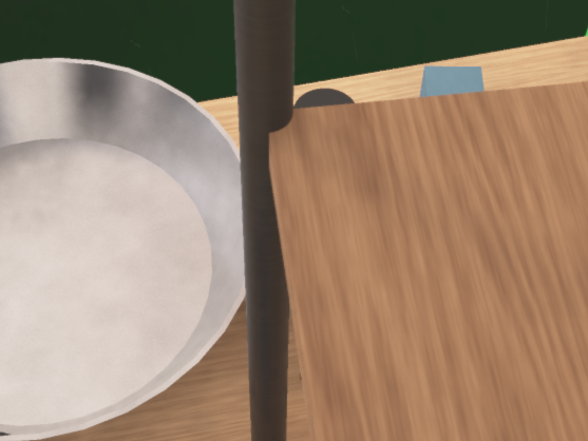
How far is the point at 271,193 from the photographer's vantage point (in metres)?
0.364

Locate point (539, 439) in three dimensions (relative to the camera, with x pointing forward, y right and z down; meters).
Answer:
(0.284, 0.061, 0.055)

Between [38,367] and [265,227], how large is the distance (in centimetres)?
25.6

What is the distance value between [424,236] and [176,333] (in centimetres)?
30.7

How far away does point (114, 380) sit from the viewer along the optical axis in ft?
1.927

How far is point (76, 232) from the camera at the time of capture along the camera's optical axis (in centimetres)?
63.9

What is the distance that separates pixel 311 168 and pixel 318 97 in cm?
19.6

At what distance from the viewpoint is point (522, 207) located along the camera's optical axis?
325 millimetres

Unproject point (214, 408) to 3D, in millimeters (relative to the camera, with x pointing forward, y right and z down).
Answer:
(583, -41, 97)

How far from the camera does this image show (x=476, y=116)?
0.344 metres

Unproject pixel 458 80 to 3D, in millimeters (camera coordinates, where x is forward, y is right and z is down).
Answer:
(669, 97, -82)

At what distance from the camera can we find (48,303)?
24.13 inches

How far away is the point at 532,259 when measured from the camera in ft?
1.032

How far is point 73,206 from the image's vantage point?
2.132 ft

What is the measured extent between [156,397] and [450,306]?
0.311m

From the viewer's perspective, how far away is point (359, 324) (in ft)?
0.991
